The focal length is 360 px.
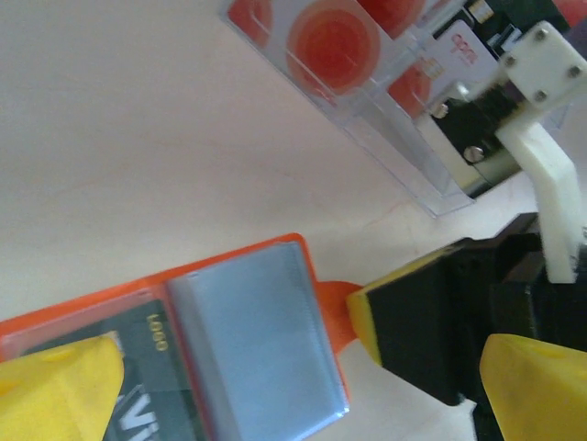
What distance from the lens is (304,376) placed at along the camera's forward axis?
18.3 cm

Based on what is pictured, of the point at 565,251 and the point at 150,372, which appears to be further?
the point at 150,372

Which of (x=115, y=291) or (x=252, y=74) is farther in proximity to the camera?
(x=252, y=74)

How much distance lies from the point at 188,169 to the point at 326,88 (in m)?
0.10

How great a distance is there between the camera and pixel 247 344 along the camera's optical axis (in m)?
0.17

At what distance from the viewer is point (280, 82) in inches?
8.66

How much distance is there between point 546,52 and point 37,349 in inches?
7.92

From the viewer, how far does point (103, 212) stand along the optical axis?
6.39 inches

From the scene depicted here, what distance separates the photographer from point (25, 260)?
146 mm

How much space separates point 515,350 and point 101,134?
0.18 metres

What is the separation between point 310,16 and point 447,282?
15.7 cm

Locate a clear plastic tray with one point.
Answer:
[404, 175]

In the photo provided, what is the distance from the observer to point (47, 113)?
0.520 feet

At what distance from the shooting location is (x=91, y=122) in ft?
0.55

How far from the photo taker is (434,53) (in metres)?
0.21

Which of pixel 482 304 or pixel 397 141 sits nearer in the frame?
pixel 482 304

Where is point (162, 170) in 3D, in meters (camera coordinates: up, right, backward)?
(0.024, -0.065, -0.178)

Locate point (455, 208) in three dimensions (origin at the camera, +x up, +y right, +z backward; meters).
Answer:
(0.009, 0.124, -0.276)
